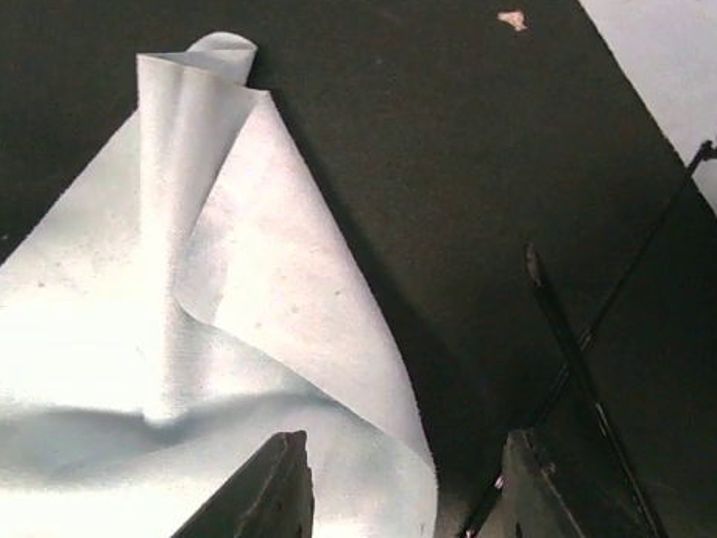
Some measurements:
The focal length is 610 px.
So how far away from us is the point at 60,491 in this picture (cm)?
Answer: approximately 13.4 cm
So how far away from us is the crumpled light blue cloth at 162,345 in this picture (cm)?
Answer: approximately 14.7 cm
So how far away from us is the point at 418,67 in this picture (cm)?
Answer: approximately 14.4 cm
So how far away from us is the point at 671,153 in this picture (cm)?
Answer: approximately 13.3 cm
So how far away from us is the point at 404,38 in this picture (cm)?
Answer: approximately 14.4 cm
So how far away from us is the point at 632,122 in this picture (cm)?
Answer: approximately 13.5 cm
